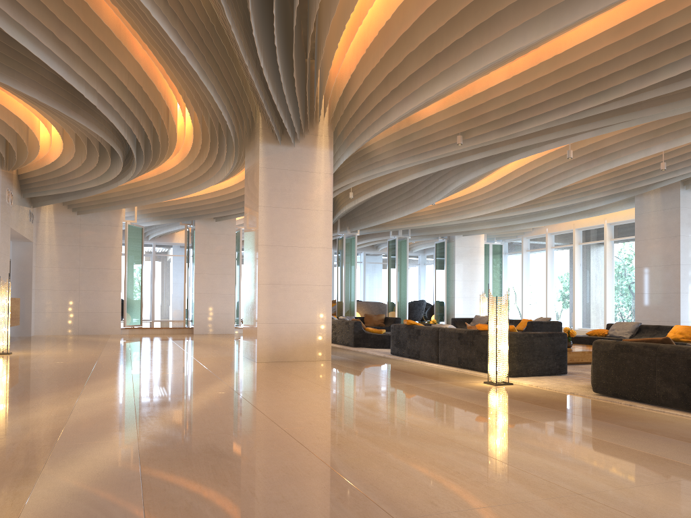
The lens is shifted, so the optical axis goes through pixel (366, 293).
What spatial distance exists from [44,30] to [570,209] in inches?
531

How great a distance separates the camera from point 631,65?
697 centimetres

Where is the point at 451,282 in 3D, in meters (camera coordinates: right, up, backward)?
(3.14, 0.42, -22.15)

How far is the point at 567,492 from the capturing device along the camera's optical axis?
296 centimetres

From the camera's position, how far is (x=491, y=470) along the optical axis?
11.0ft

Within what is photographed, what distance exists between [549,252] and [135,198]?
532 inches

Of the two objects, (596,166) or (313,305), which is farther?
(596,166)

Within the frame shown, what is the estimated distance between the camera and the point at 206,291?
61.0 feet

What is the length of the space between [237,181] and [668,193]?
1002cm

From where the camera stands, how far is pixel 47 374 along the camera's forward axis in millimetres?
7676

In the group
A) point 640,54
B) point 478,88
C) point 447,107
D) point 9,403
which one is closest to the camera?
point 9,403

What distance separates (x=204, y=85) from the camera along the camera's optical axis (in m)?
7.57

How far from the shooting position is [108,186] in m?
13.6

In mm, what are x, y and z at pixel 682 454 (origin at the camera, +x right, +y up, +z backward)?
(1980, -1011, -3745)

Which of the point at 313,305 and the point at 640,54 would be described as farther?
the point at 313,305

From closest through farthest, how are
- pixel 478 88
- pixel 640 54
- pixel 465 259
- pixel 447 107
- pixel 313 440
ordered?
pixel 313 440 → pixel 640 54 → pixel 478 88 → pixel 447 107 → pixel 465 259

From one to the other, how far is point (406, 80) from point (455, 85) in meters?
0.62

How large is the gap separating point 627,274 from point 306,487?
1692 cm

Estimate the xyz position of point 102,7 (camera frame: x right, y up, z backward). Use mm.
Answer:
(-2790, 3021, -6324)

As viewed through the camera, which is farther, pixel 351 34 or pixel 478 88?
pixel 478 88

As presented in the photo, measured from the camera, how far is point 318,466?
3407mm

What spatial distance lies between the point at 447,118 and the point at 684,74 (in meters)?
3.49

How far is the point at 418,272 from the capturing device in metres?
29.9
